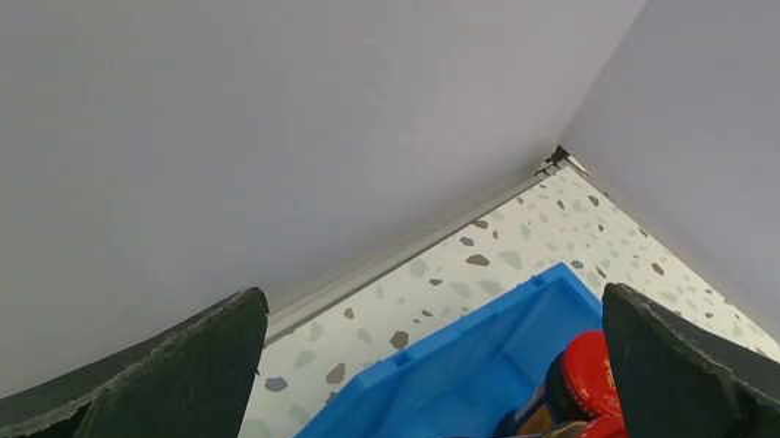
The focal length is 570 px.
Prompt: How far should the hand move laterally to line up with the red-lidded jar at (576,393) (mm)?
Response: right 76

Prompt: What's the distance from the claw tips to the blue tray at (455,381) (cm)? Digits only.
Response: 33.2

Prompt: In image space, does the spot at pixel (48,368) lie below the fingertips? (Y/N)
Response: Y

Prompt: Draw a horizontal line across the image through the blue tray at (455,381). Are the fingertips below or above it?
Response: above

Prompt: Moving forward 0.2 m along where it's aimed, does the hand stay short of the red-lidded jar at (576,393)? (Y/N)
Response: N

